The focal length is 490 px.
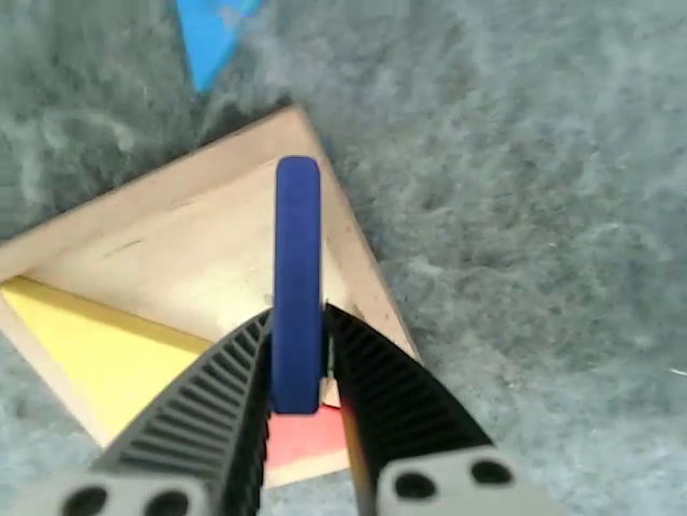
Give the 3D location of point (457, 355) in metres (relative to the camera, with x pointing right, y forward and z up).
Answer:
(0.040, 0.160, -0.033)

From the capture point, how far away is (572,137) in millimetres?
131

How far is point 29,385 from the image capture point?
0.182m

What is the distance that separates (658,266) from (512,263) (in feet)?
0.142

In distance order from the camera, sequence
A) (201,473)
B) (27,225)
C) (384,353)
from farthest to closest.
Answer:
(27,225) > (384,353) > (201,473)

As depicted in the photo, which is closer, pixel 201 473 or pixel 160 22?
pixel 201 473

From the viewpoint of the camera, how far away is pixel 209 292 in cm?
15.2

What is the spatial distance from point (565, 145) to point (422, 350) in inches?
2.99

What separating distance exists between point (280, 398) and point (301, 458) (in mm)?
94

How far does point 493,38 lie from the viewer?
122 mm

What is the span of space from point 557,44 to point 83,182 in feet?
0.438

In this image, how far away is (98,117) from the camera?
0.134 metres

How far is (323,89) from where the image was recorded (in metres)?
0.127

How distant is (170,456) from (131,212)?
0.080m

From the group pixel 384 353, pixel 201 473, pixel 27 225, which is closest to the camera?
pixel 201 473

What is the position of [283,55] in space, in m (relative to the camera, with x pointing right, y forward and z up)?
(-0.013, 0.125, 0.050)

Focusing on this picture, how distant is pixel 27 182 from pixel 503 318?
5.87 inches

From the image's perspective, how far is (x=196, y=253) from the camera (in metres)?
0.146

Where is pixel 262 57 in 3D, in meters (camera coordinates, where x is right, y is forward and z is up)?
(-0.018, 0.125, 0.050)

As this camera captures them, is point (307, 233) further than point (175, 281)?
No

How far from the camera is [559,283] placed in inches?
5.87

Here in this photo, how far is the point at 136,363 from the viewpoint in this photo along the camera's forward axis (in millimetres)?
160

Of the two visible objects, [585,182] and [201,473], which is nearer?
[201,473]
